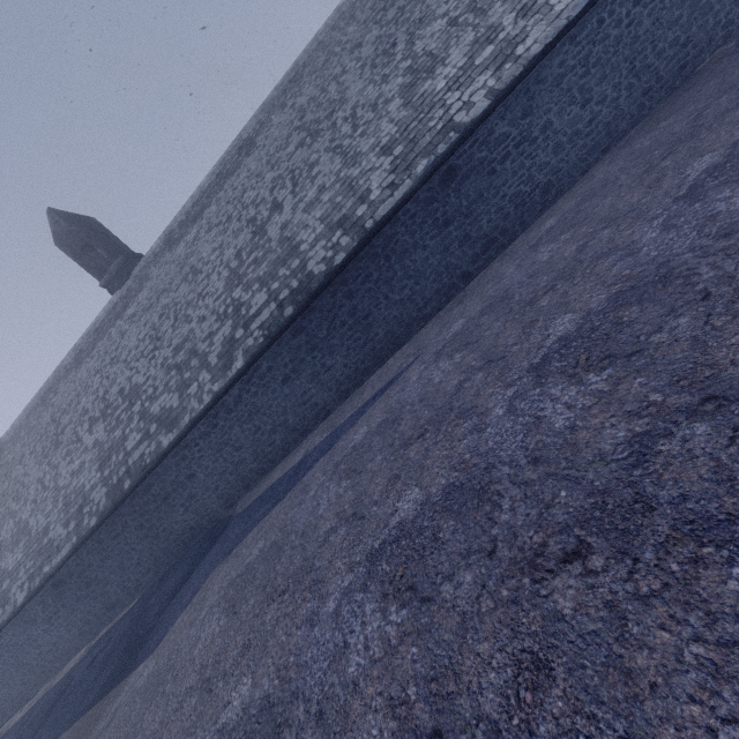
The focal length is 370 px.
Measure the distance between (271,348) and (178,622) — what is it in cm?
697

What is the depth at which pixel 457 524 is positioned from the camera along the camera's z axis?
407cm

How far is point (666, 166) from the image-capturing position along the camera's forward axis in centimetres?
633

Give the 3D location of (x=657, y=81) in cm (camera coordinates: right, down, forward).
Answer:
(680, -680, 873)

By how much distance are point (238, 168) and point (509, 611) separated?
1610cm

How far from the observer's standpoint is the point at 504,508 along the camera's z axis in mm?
3752

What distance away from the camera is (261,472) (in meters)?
12.0

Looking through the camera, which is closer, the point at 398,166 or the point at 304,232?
the point at 398,166

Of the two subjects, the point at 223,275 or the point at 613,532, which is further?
the point at 223,275

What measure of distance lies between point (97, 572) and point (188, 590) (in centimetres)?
635

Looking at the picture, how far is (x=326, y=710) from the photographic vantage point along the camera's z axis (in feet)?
11.9

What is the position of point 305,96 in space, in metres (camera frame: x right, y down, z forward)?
(-2.26, -9.61, 13.01)

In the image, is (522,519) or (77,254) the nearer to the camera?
(522,519)

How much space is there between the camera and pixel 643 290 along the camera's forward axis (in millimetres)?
4512

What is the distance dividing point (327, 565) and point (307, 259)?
311 inches

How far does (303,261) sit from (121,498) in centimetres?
961

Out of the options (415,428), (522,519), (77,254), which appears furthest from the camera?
(77,254)

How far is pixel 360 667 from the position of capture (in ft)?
12.1

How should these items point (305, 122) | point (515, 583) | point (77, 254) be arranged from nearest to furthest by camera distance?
1. point (515, 583)
2. point (305, 122)
3. point (77, 254)

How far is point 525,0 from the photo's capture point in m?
8.95

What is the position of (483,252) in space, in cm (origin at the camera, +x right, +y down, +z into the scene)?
(305, -314, 990)

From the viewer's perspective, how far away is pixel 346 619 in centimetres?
433

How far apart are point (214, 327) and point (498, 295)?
8761 millimetres
